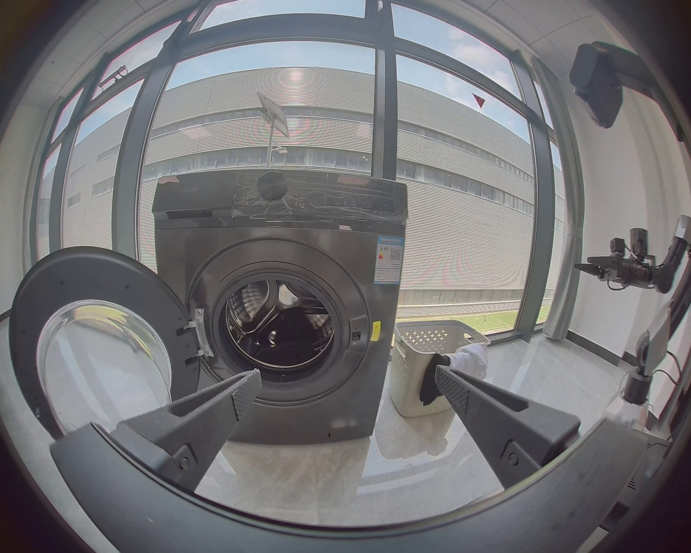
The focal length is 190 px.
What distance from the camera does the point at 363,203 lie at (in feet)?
1.266

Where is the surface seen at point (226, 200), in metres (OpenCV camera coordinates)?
(-0.243, -0.153, 0.336)

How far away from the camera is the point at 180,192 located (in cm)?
31.6

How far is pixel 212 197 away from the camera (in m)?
0.330

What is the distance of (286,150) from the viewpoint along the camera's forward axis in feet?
2.808

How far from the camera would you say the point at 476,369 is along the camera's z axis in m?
0.554

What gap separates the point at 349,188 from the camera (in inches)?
15.00

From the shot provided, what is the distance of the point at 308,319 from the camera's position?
1.528 feet

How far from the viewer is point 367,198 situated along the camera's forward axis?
38.7 centimetres

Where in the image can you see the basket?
(432, 346)
